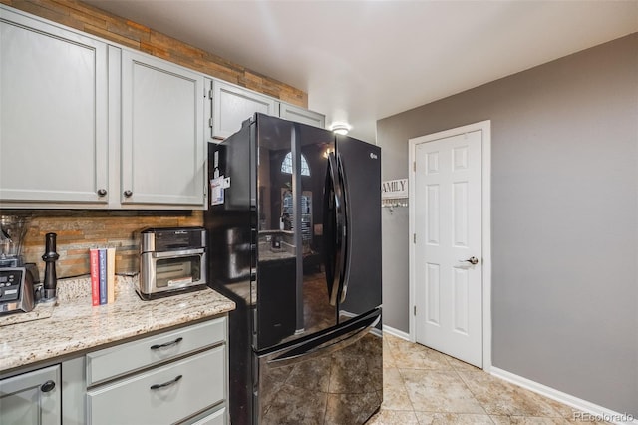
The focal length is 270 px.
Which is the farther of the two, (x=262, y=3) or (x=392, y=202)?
(x=392, y=202)

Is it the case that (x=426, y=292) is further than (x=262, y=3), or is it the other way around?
(x=426, y=292)

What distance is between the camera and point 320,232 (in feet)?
4.66

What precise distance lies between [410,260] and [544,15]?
2126 millimetres

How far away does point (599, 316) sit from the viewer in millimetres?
1790

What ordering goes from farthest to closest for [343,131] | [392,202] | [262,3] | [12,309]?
[343,131] > [392,202] > [262,3] > [12,309]

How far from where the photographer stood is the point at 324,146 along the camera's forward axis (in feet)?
4.69

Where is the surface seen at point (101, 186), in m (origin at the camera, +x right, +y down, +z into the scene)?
(-1.04, -0.13, 1.28)

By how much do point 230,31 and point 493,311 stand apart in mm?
2915

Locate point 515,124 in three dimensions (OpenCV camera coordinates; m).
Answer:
(1.60, -0.72, 2.17)

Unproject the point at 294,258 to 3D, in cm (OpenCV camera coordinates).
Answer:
(-12, 23, 133)

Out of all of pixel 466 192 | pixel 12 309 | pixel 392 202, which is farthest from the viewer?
pixel 392 202

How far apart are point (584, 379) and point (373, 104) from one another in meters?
2.75

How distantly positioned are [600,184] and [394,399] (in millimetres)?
2075

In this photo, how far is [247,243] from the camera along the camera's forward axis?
1.29 m

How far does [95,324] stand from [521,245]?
2765 millimetres

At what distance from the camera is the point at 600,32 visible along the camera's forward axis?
168 centimetres

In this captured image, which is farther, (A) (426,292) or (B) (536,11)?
(A) (426,292)

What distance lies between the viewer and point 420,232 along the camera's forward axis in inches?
109

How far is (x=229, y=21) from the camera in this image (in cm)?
156

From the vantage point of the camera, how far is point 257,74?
2.14 m

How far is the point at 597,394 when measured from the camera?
179 centimetres

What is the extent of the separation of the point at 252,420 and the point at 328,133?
1.47 metres
